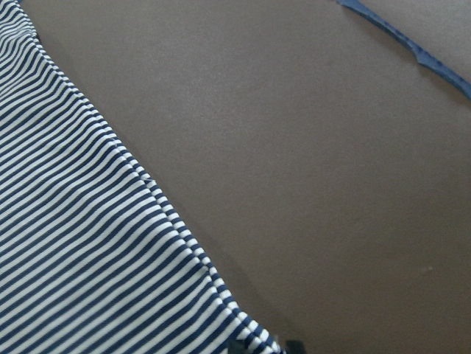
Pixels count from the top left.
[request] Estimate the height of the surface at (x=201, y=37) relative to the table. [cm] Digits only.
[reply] 0.0
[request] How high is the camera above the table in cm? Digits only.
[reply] 18.0
